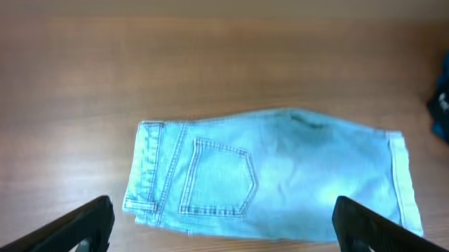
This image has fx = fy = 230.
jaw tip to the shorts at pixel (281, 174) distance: 0.35 metres
